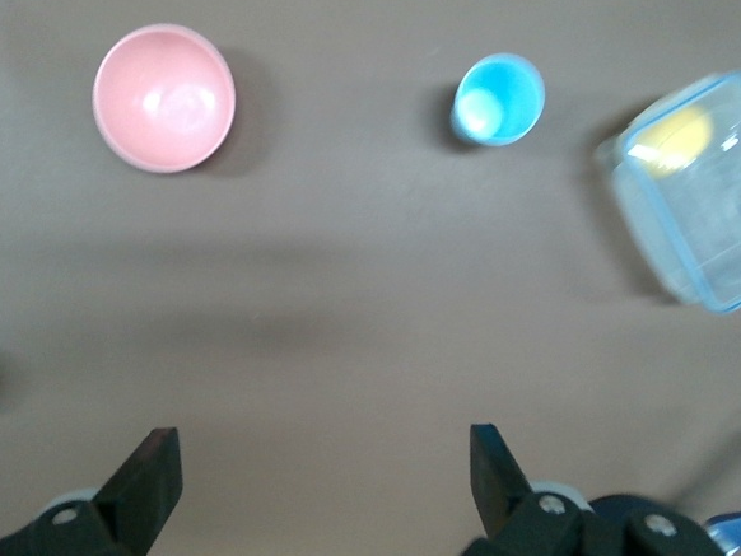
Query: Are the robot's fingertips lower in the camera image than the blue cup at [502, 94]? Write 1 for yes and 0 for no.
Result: 1.
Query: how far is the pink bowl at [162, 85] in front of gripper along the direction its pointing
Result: 35.8 cm.
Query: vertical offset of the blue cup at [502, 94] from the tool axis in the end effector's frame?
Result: Up by 18.1 cm.
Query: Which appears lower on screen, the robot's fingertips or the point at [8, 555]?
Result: The point at [8, 555].
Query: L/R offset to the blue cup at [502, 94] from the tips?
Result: Right by 16.0 cm.
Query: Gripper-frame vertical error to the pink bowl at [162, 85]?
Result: Up by 18.9 cm.
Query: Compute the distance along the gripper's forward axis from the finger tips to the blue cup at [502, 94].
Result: 36.0 cm.
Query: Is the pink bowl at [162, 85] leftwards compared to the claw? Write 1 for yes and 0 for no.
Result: 1
